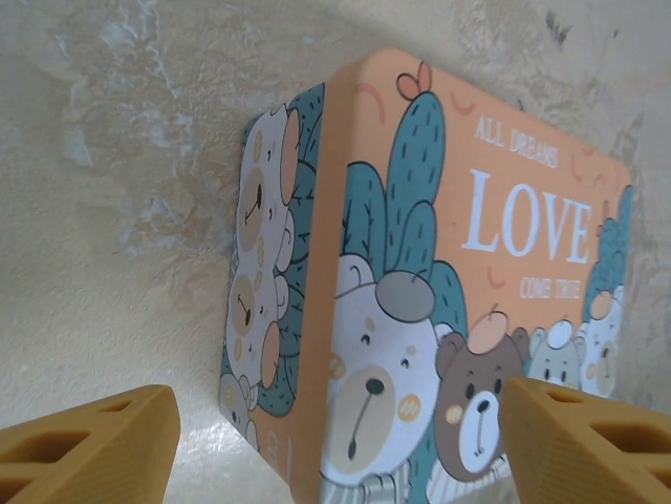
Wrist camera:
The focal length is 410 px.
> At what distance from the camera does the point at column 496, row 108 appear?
129 millimetres from the camera.
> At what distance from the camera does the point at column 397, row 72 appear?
104 millimetres from the camera.
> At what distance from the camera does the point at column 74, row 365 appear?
129 millimetres from the camera.
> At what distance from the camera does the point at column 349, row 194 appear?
97 millimetres from the camera.
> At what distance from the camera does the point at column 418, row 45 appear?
209 millimetres from the camera.
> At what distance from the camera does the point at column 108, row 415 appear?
76 millimetres from the camera.
